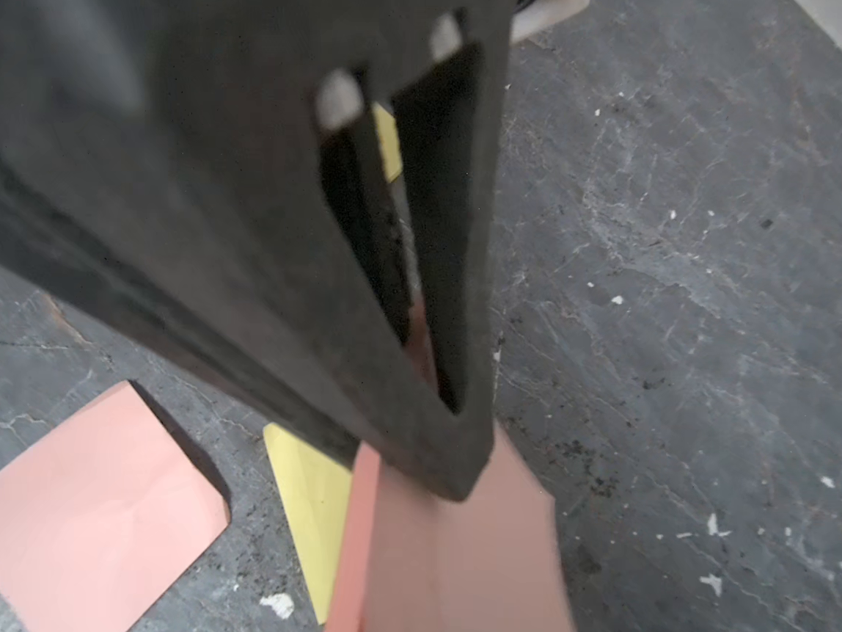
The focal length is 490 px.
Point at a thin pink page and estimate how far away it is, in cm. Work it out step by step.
Location: (97, 516)
Opposite edges: (30, 448), (154, 601)
Span in the image = sqrt((154 - 30)^2 + (601 - 448)^2) = 197 px
Physical span: about 7.3 cm
Distance from the camera = focal length * physical span / span in the image = 490 * 7.3 / 197 = 18.2 cm
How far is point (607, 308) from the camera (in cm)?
25.8
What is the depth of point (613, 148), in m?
0.290
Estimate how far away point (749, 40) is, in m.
0.343
